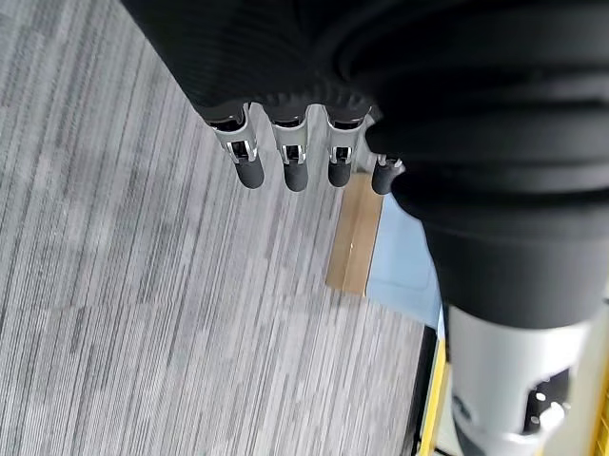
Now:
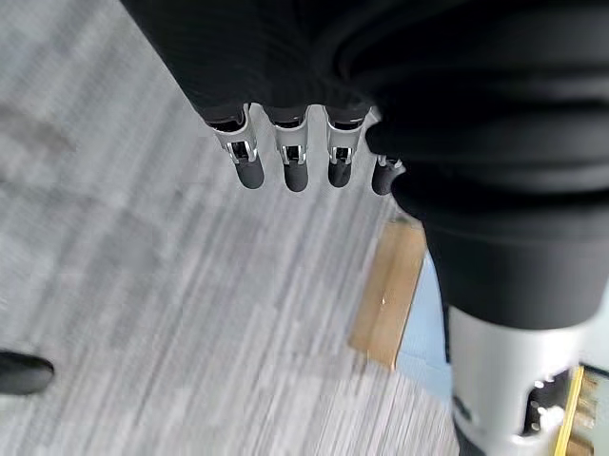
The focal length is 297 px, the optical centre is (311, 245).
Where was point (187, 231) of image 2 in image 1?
[186, 197]
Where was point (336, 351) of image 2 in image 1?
[317, 290]
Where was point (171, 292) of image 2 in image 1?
[180, 251]
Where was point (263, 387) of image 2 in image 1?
[263, 323]
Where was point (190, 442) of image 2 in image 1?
[212, 373]
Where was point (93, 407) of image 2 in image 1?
[132, 353]
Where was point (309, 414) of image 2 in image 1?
[301, 342]
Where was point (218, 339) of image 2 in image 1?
[223, 288]
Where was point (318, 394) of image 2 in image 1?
[306, 325]
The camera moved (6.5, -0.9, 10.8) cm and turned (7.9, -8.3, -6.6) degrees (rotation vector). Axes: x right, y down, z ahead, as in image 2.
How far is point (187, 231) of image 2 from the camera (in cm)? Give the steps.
Match in image 1: (186, 197)
Lens distortion: small
Without the rotation = (186, 197) rotated by (-7.9, 8.3, 6.6) degrees = (239, 229)
Shift in x = 239 - 187 = 52 px
Pixels from centre = 239 - 311 = -72 px
Depth = (focal length * move right - pixels from centre * move ahead) / shift = (297 * 6.5 - (-72) * 10.8) / 52 = (1930.5 - (-777.6)) / 52 = 2708.1 / 52 = 52.1 cm
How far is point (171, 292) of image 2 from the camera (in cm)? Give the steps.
Match in image 1: (180, 251)
Lens distortion: small
Without the rotation = (180, 251) rotated by (-7.9, 8.3, 6.6) degrees = (226, 279)
Shift in x = 226 - 171 = 55 px
Pixels from centre = 226 - 311 = -85 px
Depth = (focal length * move right - pixels from centre * move ahead) / shift = (297 * 6.5 - (-85) * 10.8) / 55 = (1930.5 - (-918)) / 55 = 2848.5 / 55 = 51.8 cm
